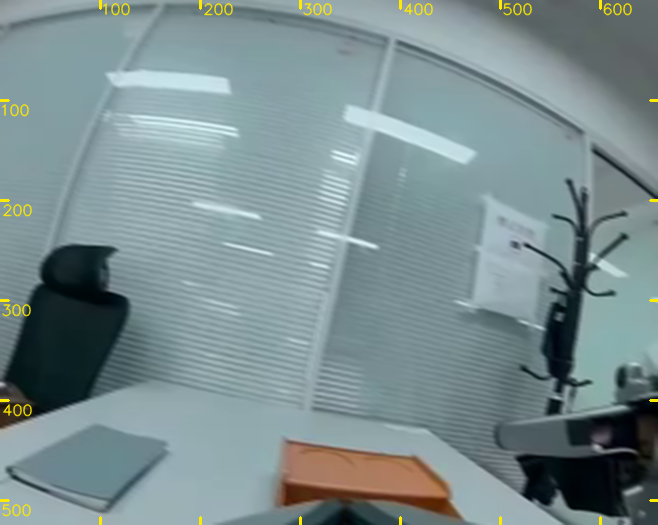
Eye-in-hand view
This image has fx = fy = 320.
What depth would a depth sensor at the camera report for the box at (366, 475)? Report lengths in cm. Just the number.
38.7
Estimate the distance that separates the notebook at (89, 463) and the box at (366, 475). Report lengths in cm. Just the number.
40.8
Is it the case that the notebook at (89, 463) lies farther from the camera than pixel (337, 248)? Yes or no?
no
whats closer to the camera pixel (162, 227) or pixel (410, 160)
pixel (162, 227)
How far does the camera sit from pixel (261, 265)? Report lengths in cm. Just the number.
111.5
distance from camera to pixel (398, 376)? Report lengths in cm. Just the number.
108.0
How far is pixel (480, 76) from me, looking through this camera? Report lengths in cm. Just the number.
143.1
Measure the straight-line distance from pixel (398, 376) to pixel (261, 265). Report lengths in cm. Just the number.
63.5
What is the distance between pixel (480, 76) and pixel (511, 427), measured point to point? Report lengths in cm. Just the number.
171.8
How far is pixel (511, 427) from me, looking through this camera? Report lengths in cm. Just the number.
20.5
